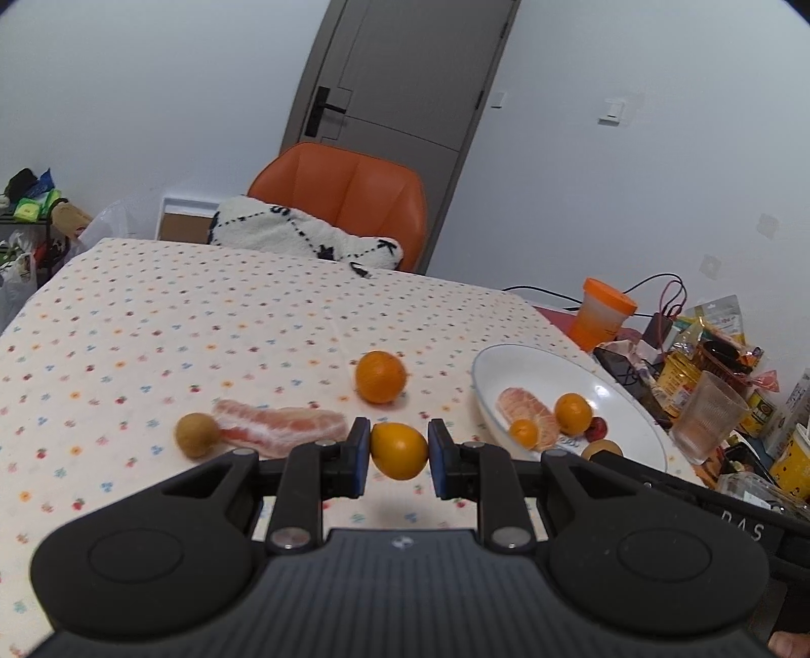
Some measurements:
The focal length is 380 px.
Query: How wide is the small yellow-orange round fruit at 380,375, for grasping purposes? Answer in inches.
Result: 1.5 in.
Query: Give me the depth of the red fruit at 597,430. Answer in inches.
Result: 12.3 in.
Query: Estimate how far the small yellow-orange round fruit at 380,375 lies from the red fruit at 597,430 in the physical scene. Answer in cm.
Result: 21.0 cm.
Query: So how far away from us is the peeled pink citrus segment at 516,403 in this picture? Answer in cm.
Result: 31.6 cm.
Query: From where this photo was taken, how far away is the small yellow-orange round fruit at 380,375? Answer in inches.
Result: 10.9 in.
